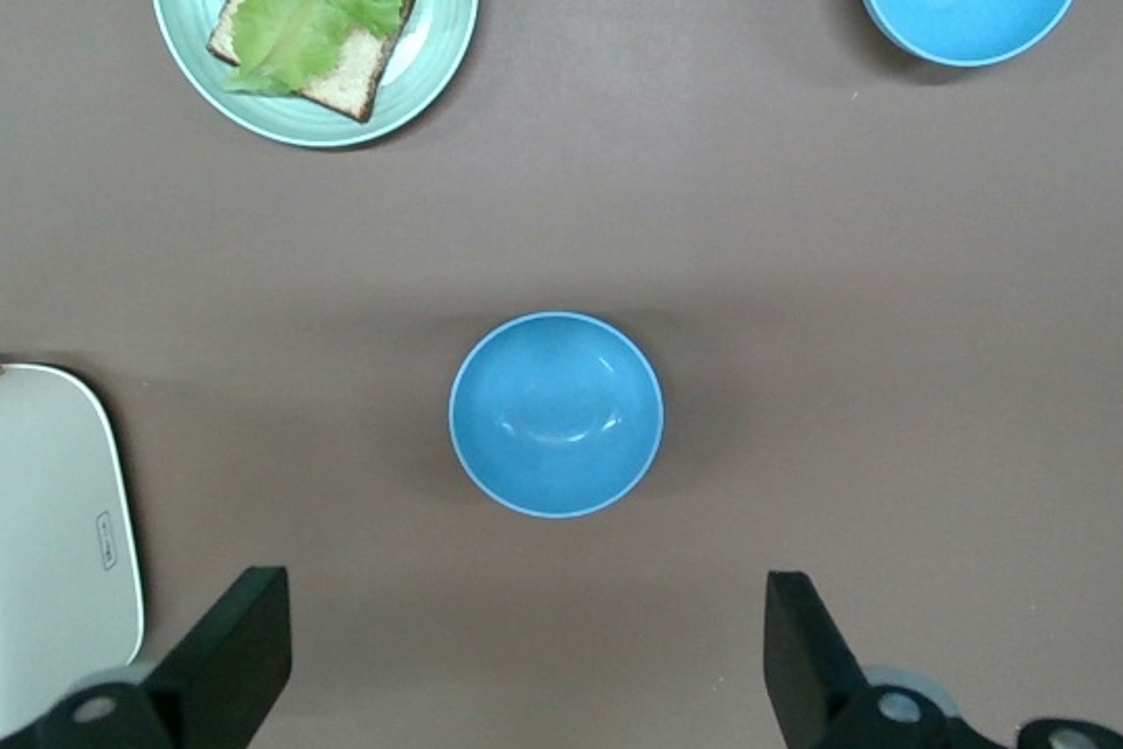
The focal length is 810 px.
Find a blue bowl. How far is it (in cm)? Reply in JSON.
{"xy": [558, 412], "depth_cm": 55.0}
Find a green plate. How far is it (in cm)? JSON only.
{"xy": [441, 15], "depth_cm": 50.9}
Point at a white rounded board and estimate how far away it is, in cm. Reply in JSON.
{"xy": [13, 525], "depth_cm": 44.5}
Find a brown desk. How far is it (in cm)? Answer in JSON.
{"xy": [782, 192], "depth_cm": 53.8}
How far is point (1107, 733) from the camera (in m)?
0.10
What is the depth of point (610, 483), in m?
0.52
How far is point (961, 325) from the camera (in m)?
0.55
